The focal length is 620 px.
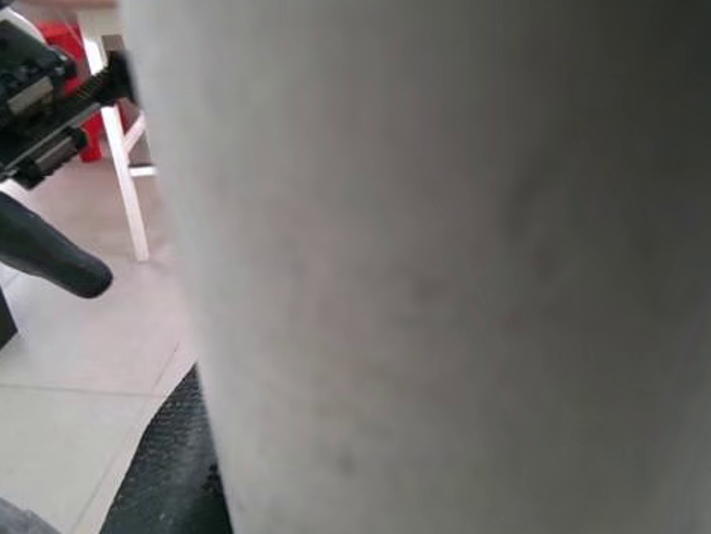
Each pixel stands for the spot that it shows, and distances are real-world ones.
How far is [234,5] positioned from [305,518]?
0.158 ft

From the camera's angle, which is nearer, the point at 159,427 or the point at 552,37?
the point at 552,37

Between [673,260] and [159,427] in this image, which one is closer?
[673,260]

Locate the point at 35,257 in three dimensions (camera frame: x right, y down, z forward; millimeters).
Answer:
(-121, -4, 235)

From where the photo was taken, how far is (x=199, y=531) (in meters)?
0.064

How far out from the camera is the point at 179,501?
6.5 centimetres

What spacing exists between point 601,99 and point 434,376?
0.026 metres

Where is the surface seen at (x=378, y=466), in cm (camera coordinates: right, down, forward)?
(0.2, 1.8, 5.7)

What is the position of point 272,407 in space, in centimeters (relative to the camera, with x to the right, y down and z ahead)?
(-0.8, 1.3, 5.9)

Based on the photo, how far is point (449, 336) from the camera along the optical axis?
0.050 metres

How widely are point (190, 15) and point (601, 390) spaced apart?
45 millimetres

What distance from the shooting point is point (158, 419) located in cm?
7.2

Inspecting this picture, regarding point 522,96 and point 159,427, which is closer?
point 522,96

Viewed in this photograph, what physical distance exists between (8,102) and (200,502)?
0.196 meters

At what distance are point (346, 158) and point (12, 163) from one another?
0.707 feet

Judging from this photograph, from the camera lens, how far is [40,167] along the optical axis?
226 millimetres

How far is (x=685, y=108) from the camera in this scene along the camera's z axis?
0.041 meters

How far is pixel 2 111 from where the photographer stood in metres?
0.211

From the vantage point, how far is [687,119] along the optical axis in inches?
1.64

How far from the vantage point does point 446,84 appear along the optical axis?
1.66 inches

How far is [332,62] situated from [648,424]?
0.040 m
